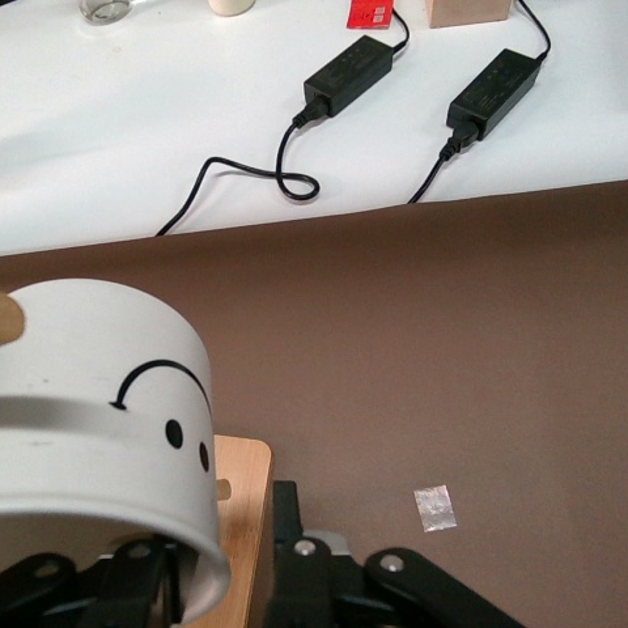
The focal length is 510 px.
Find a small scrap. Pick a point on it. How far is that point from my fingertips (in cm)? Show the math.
Where the fingertips would meet: at (235, 511), depth: about 16.4 cm
Small scrap: at (433, 508), depth: about 37.2 cm
Ahead = object depth - fingertip depth = 37.2 - 16.4 = 20.8 cm
Right of the fingertips: about 13.3 cm
Down from the fingertips: about 7.7 cm
Straight-line distance = sqrt(ahead^2 + right^2 + down^2) = sqrt(20.8^2 + 13.3^2 + 7.7^2) = 25.9 cm
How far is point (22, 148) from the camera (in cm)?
65.1
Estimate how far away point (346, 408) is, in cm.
41.8
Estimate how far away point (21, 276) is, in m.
0.542
